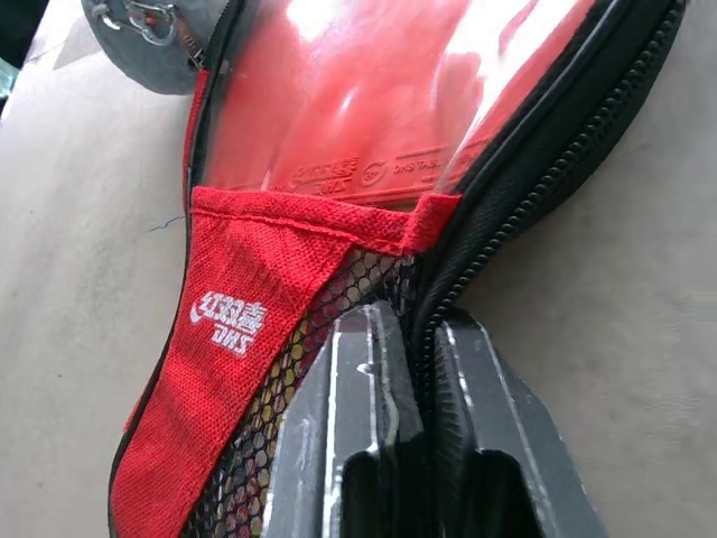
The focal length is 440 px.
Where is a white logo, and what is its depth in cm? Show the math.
Position in the image: (238, 319)
Opposite edges: (214, 342), (235, 299)
Size in the image = √((235 - 214)² + (342 - 299)²) = 48 px
Real size ≈ 1.4 cm
Depth = focal length · real size / size in the image = 440 · 1.4 / 48 = 12.8 cm
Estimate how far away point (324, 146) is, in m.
0.124
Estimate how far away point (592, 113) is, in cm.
8.1
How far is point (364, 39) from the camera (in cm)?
12.9
